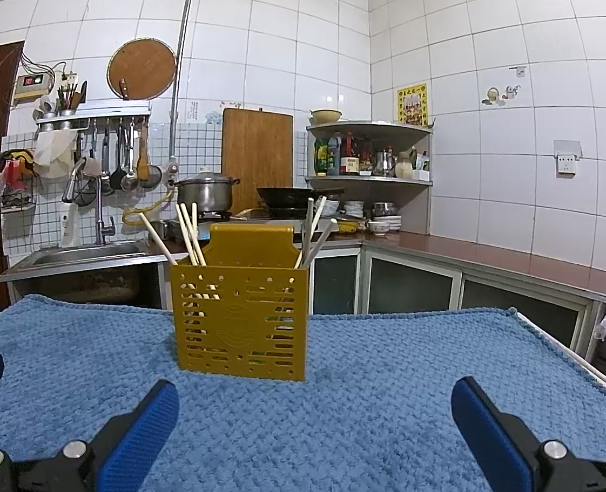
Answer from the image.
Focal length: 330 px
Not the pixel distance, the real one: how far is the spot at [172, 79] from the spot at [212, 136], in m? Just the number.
0.40

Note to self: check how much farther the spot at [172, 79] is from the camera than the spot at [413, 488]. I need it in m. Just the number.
1.31

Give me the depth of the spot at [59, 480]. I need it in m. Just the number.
0.04

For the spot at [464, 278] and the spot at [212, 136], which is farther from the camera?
spot at [212, 136]

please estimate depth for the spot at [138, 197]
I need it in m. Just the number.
1.52

